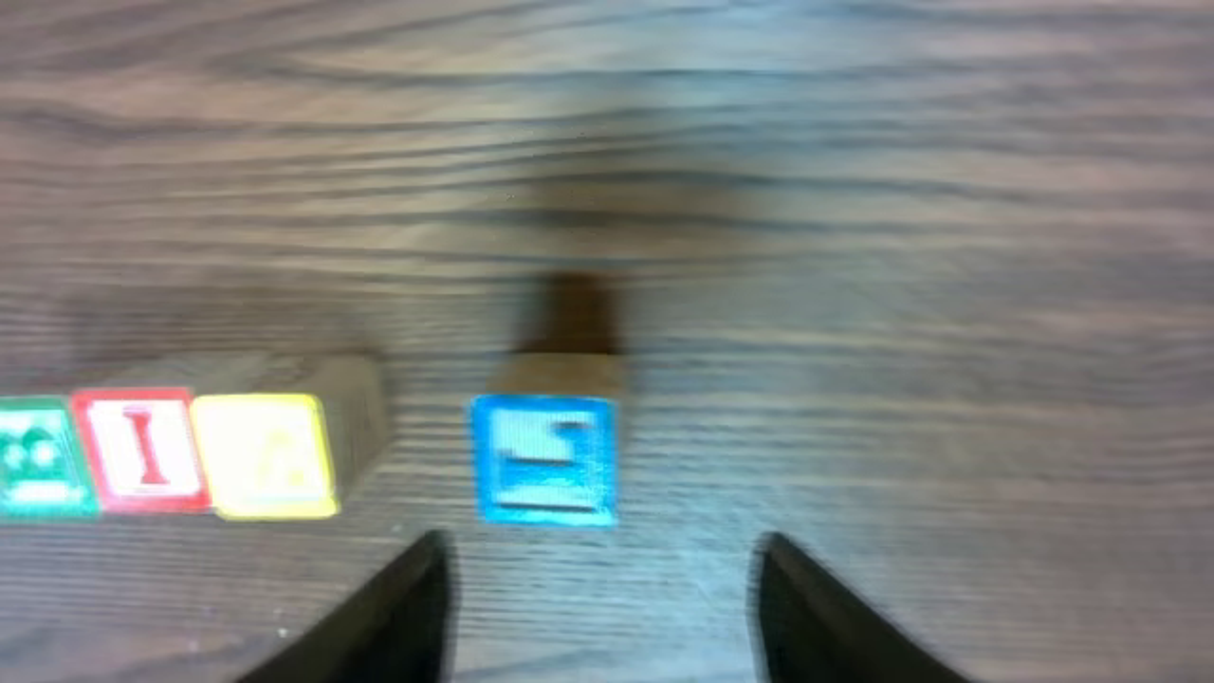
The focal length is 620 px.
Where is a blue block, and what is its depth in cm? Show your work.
Position in the image: (541, 435)
Endpoints: (475, 461), (615, 461)
Size in the image = 615 - 475 = 140 px
Physical size ~ 3.0 cm
Depth = focal length * physical size / size in the image = 620 * 3.0 / 140 = 13.3 cm
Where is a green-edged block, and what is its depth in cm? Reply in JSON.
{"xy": [44, 467], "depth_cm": 14.2}
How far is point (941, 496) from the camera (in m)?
0.15
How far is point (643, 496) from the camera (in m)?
0.16
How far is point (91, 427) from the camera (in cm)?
13.8
